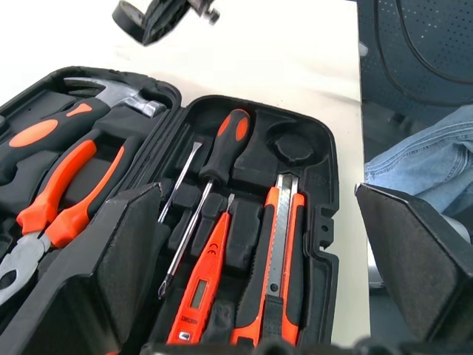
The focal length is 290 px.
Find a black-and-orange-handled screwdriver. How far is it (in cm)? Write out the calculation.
Pixel: (204, 280)
Opposite edges: (194, 267), (220, 276)
Span in the image = √((220 - 194)² + (276 - 267)²) = 28 px
Physical span ≈ 1.7 cm
Depth = focal length · physical span / span in the image = 290 · 1.7 / 28 = 17.6 cm
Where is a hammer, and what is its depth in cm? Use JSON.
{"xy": [60, 129], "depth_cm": 23.5}
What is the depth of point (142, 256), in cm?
8.2
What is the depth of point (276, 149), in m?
0.262
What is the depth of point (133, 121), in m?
0.257
